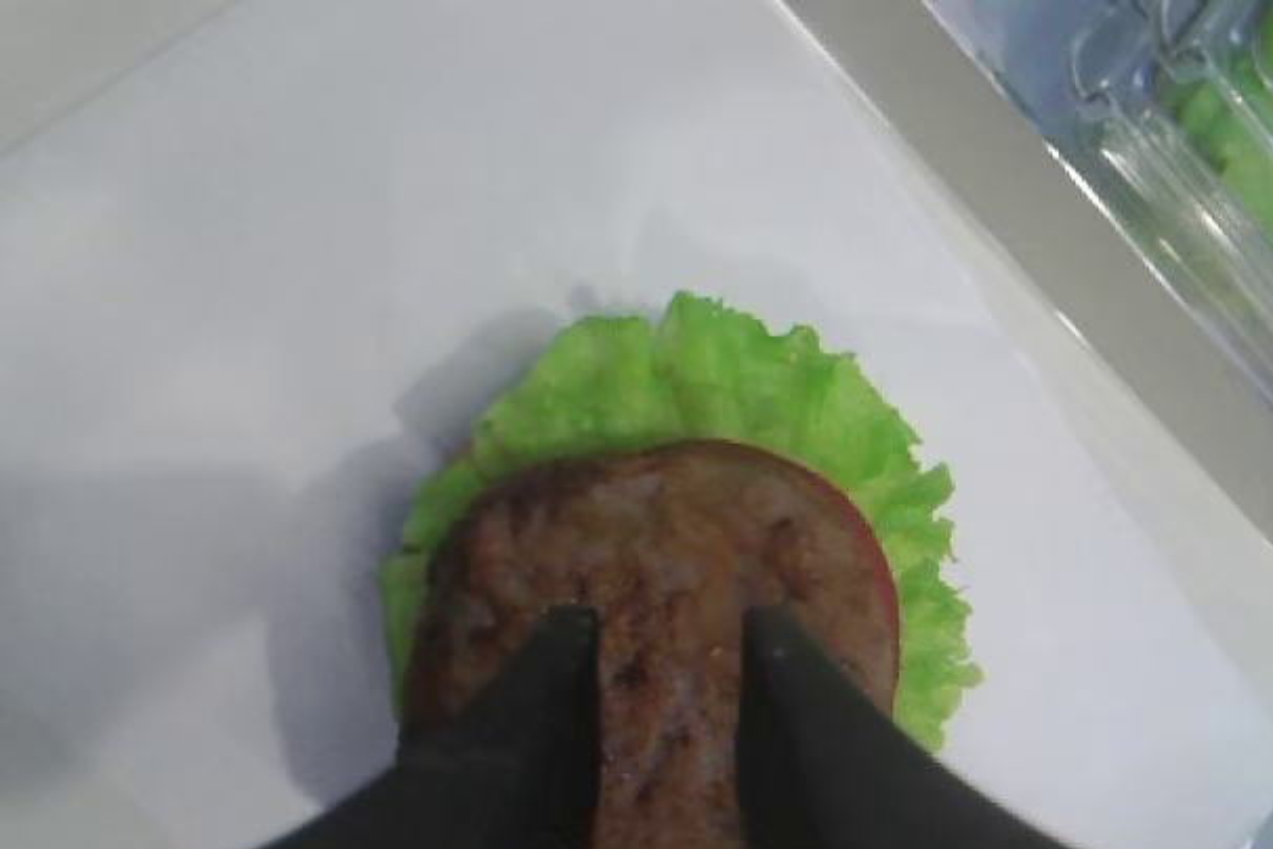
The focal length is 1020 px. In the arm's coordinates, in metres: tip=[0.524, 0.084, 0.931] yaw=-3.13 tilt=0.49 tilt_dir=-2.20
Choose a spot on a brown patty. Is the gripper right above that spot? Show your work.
Brown patty: pixel (664, 633)
Going straight down, the gripper lands at: (541, 602)
Gap right in the picture ≈ 0.012 m
Gap up in the picture ≈ 0.000 m
Picture right, in the arm's axes = (cos(yaw), sin(yaw)) = (cos(-3.13), sin(-3.13)) = (-1.000, -0.012)
Picture up, in the arm's axes = (-sin(yaw), cos(yaw)) = (0.012, -1.000)
Move = gap right × picture right + gap up × picture up = 0.012 × (-1.000, -0.012) + 0.000 × (0.012, -1.000) = (-0.012, 0.000) m
Target = tip + move = (0.524, 0.084) + (-0.012, 0.000) = (0.512, 0.084) m
Distance to move = √((-0.012)² + 0.000²) = 0.012 m
Lined up (within 0.02 m)? 0.012 < 0.02, so yes
